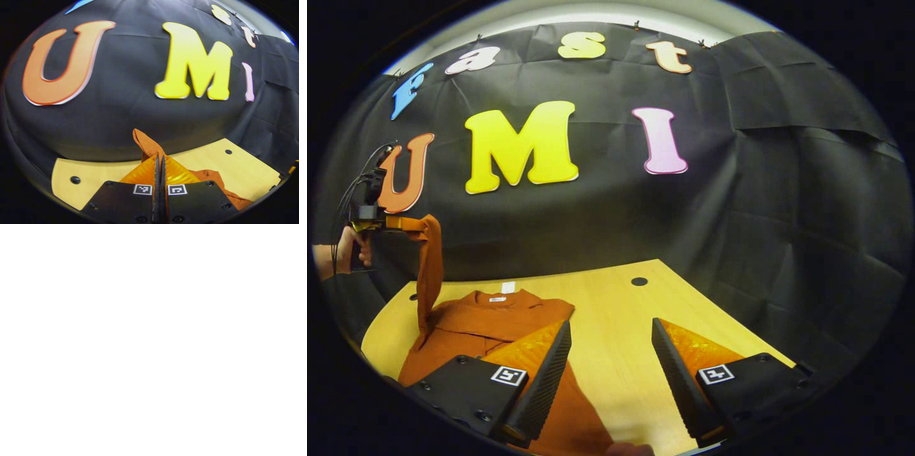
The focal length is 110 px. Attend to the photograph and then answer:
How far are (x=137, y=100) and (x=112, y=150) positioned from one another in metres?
0.221

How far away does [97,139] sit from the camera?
0.291m

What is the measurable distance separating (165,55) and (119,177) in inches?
20.01

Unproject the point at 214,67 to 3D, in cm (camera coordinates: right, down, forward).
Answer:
(23.2, -18.9, 30.3)

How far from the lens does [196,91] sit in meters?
0.317

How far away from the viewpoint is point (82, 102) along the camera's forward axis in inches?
9.42

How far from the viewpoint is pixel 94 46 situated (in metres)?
0.198

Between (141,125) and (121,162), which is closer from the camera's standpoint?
(141,125)

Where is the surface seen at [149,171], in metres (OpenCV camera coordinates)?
(-0.002, 0.068, 0.093)

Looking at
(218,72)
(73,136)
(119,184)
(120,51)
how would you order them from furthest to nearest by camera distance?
(218,72), (73,136), (120,51), (119,184)

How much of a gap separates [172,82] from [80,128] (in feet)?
1.007

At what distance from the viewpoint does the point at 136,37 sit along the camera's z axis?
0.220 metres

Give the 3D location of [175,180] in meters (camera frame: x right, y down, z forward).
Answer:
(0.021, 0.069, 0.072)

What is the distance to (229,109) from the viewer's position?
399 mm

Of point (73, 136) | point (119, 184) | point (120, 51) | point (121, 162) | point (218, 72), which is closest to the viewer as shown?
point (119, 184)

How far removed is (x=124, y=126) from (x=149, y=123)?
73 mm

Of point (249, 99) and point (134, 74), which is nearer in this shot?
point (134, 74)

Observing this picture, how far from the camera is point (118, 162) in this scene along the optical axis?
0.408 meters

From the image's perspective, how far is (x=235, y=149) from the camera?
466mm

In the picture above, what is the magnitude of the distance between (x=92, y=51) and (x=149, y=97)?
0.218 metres

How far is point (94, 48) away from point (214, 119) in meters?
0.522

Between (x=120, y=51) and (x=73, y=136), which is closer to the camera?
(x=120, y=51)

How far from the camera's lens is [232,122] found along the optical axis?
1.536ft
